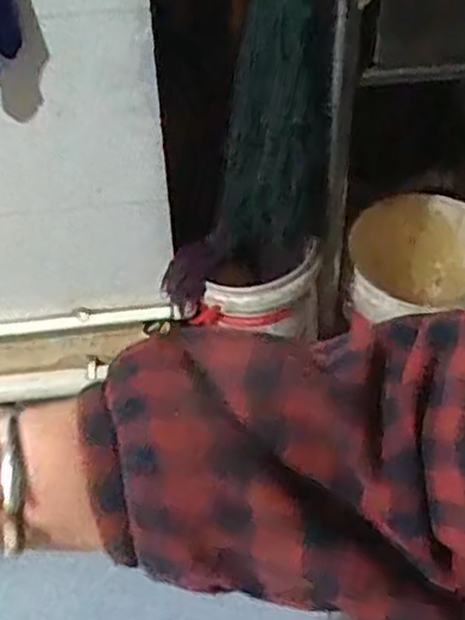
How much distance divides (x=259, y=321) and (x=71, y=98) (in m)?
0.477

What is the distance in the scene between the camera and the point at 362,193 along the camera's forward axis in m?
1.613

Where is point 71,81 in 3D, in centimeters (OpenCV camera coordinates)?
(-21.1, -30.1, 101.4)

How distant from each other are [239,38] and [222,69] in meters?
0.056

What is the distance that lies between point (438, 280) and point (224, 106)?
70.0cm

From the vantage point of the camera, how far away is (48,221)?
1171 mm

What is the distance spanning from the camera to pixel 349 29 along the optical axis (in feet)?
3.558

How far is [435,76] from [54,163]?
1.954 feet

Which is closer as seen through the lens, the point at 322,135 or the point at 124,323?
the point at 322,135

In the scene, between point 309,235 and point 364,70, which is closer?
point 364,70

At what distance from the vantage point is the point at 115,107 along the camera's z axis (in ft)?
3.441

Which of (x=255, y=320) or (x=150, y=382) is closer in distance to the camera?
(x=150, y=382)

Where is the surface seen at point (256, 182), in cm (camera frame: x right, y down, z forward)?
(3.9, -20.8, 125.5)

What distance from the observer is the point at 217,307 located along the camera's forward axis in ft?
4.260

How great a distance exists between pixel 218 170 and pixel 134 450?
1.040m

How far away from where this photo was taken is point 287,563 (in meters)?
0.285

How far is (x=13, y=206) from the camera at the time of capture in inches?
44.78

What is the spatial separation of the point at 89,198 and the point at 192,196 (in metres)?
0.213

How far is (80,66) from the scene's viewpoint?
3.293 ft

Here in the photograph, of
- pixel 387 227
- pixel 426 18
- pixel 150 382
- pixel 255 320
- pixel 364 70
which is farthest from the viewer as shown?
pixel 387 227

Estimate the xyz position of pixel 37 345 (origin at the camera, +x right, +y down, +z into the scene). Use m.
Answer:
(-0.348, 0.064, 1.365)

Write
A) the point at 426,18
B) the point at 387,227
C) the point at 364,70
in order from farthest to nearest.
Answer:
1. the point at 387,227
2. the point at 364,70
3. the point at 426,18

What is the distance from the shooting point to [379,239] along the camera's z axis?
1644 millimetres
